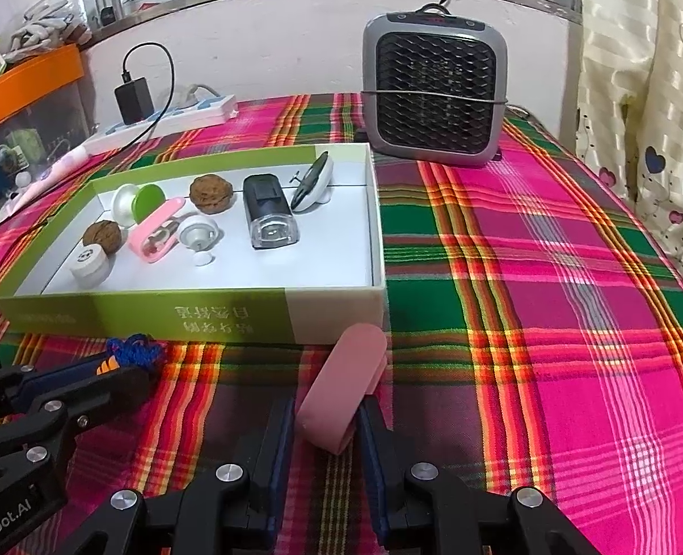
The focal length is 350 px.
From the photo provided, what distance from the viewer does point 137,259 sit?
0.20 m

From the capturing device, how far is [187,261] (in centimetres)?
19.9

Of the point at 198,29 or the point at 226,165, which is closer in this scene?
the point at 226,165

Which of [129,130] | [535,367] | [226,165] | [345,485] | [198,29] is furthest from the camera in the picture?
[198,29]

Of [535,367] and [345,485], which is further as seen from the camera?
[535,367]

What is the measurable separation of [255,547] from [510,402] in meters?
0.11

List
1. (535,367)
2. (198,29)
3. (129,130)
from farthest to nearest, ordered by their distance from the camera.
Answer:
(198,29)
(129,130)
(535,367)

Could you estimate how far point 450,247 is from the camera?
0.20 meters

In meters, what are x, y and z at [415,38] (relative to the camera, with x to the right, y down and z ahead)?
(0.057, -0.182, 0.214)

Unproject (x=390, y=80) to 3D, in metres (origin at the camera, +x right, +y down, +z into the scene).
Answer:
(0.039, -0.155, 0.241)

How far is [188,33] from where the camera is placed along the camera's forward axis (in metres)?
0.46

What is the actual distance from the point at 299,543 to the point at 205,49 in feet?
2.17

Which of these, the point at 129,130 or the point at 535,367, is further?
the point at 129,130

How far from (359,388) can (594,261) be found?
193 mm

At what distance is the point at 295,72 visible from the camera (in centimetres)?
51.7

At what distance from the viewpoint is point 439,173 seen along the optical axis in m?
0.26

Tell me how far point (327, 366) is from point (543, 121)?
662 mm

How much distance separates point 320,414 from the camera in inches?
4.22

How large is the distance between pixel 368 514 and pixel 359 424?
1.37 inches

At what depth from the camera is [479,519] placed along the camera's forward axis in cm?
6.0

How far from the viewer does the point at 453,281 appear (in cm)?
17.9

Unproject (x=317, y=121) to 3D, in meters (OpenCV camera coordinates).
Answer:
(-0.026, -0.187, 0.386)

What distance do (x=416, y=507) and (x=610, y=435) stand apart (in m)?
0.11
